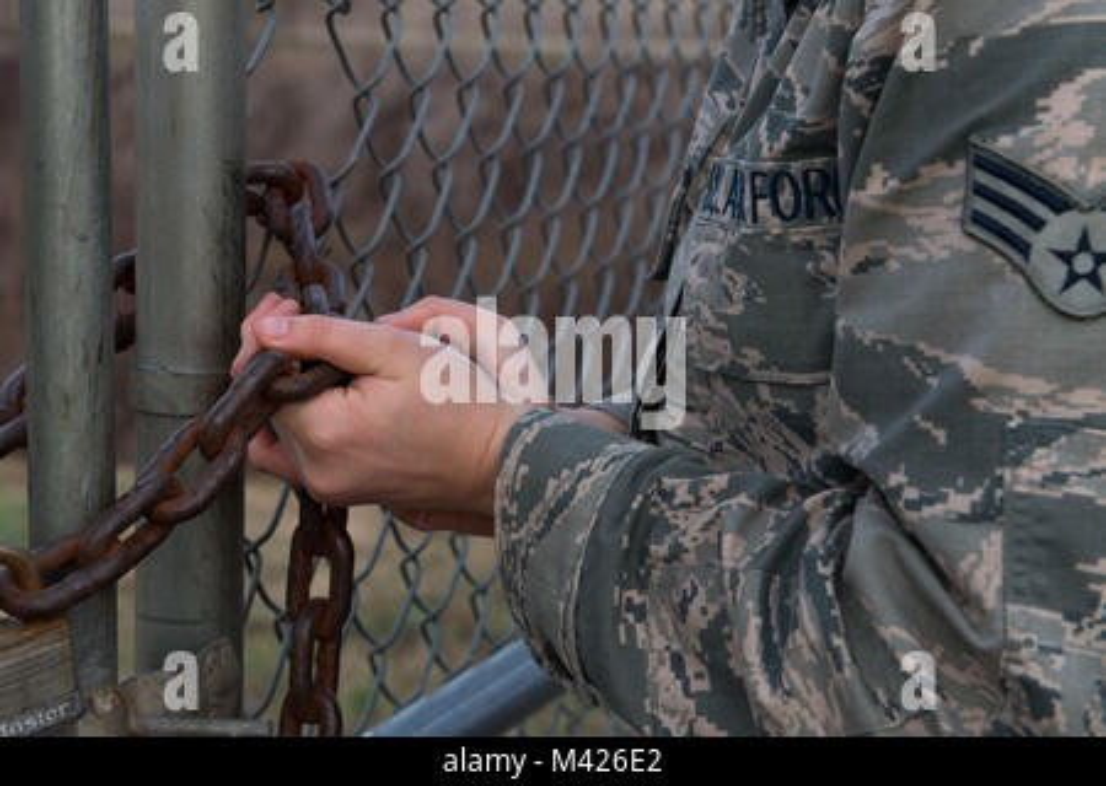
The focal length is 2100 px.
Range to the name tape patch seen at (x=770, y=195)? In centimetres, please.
It's roughly 124.7cm from the lens.
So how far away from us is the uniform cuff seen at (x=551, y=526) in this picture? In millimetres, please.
Maybe 1224mm.
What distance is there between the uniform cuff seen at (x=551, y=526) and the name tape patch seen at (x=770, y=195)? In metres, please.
0.236m or so.
